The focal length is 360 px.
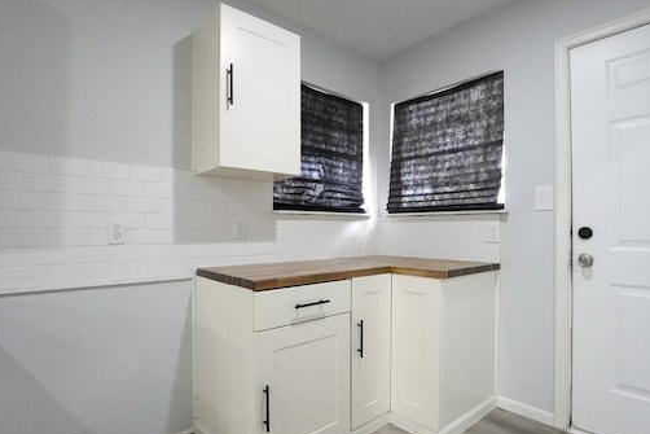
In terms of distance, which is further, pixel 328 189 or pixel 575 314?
pixel 328 189

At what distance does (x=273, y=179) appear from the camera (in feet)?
7.04

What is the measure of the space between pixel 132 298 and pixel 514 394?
7.02ft

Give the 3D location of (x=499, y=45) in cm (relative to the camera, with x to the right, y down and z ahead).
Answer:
(106, -103, 221)

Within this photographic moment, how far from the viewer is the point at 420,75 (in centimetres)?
263

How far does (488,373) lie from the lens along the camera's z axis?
206cm

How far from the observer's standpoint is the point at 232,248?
204cm

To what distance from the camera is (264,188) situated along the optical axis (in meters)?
2.19

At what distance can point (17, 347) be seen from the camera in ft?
4.78

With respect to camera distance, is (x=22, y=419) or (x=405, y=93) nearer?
(x=22, y=419)

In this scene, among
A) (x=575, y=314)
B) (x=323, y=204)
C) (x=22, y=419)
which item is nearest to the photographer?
(x=22, y=419)

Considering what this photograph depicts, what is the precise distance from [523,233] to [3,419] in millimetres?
2577

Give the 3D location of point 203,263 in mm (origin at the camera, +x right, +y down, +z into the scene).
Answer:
(-639, 250, 1926)

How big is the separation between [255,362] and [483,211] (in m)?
1.58

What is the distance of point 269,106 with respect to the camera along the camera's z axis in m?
1.85

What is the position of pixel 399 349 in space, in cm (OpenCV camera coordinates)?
(40, 72, 192)

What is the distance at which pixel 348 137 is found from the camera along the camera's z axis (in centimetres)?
274

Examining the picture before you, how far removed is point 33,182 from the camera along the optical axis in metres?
1.52

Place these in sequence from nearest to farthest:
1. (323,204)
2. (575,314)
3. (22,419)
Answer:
(22,419) → (575,314) → (323,204)

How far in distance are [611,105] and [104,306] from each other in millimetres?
2597

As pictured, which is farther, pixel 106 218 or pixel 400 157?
pixel 400 157

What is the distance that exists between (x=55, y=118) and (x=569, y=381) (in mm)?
2764

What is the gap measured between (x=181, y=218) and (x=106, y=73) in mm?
734
